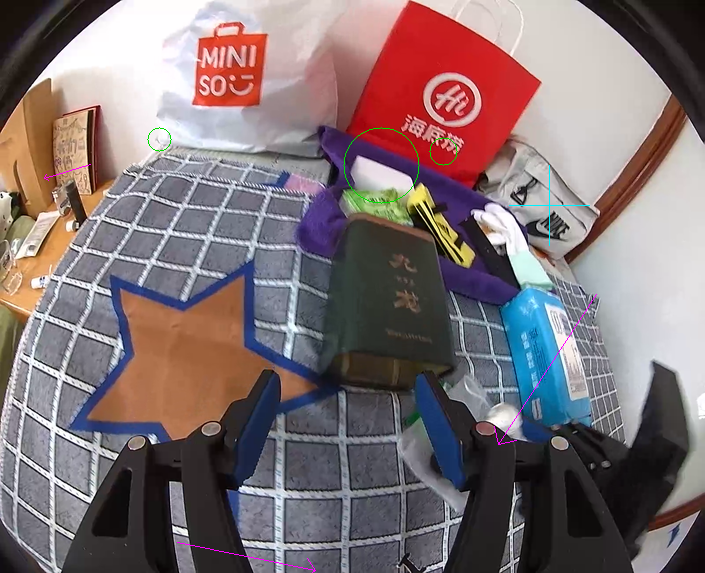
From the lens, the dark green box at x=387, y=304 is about 163 mm away.
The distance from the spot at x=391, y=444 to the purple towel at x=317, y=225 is 184 mm.
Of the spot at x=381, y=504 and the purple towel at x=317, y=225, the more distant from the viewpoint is the purple towel at x=317, y=225.
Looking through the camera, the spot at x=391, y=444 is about 178 mm away.
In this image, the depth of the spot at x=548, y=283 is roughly 299 mm.
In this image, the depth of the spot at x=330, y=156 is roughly 277 mm.
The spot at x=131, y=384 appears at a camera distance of 134 mm.
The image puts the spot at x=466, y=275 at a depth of 262 mm.
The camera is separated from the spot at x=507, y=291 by 275 mm.
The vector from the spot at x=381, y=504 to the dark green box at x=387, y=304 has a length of 138 mm.
